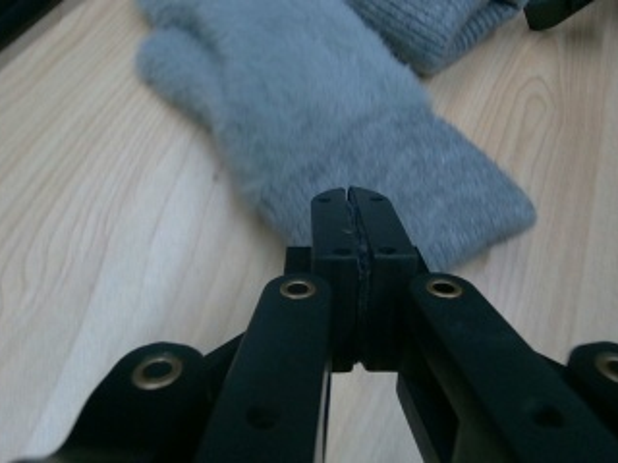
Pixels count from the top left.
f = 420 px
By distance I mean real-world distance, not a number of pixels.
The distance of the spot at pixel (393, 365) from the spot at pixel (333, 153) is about 9.2 cm.
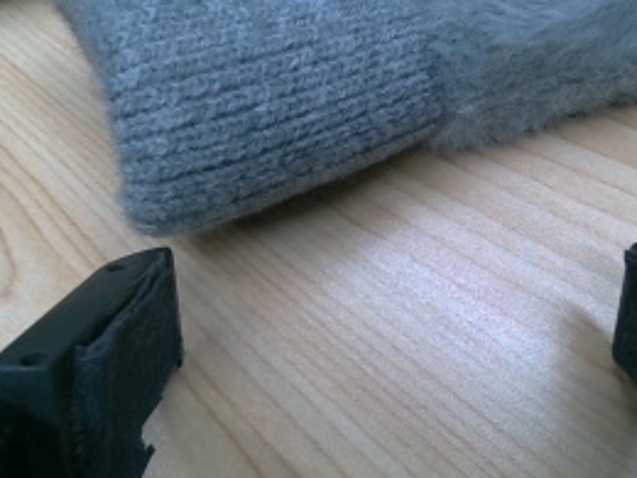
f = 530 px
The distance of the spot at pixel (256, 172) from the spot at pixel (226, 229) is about 2.4 cm.
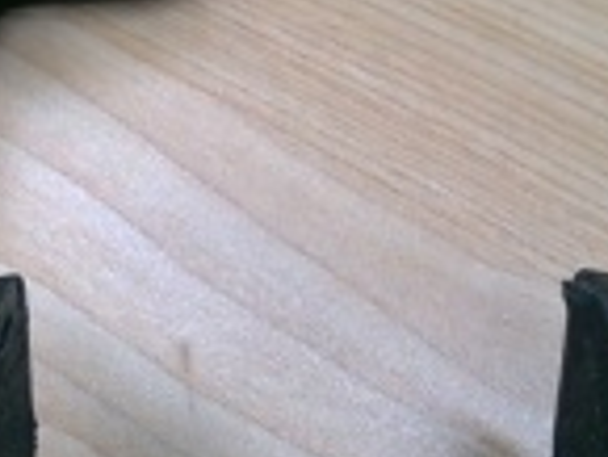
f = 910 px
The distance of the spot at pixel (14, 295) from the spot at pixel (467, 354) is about 6.2 cm.
